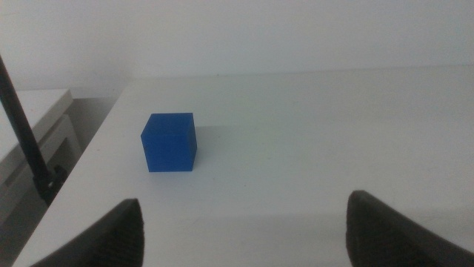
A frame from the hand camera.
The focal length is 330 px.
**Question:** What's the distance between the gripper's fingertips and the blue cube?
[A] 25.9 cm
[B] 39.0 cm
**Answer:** A

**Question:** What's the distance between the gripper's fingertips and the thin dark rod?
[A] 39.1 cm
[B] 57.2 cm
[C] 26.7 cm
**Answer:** A

